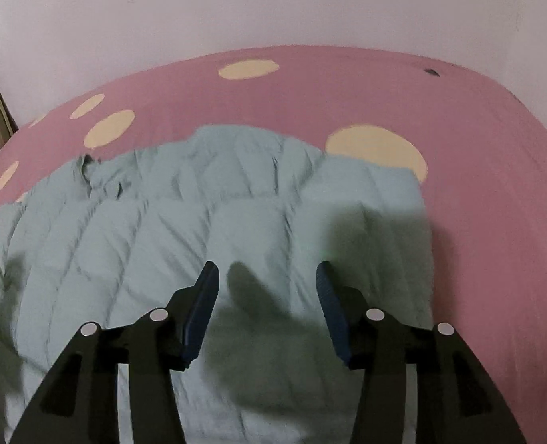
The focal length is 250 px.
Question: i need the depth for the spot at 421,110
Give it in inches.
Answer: 11.0 inches

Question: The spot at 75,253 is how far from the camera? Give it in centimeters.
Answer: 17.5 centimeters

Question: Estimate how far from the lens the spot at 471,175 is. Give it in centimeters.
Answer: 20.7 centimeters

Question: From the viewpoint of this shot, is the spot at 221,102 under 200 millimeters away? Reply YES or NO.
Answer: NO

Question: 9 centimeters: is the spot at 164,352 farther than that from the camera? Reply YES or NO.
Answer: NO

